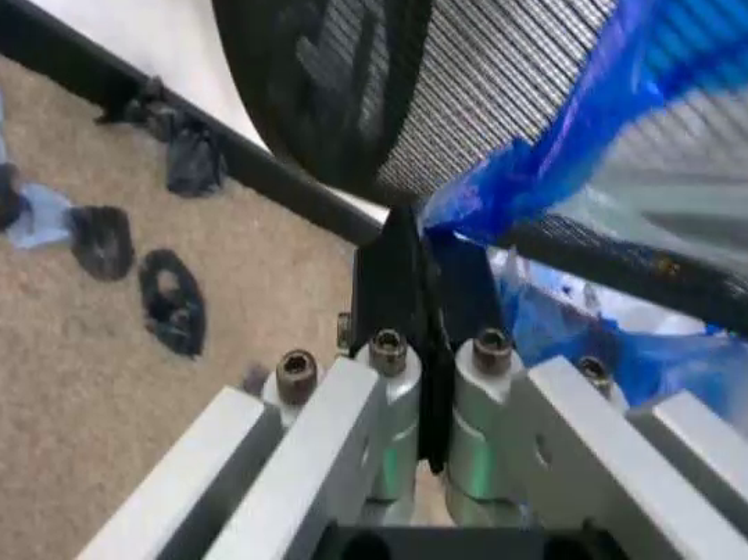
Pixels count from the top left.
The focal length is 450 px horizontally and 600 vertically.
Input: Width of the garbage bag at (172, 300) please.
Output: 5.7 centimetres
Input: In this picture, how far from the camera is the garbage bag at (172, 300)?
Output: 43.2 centimetres
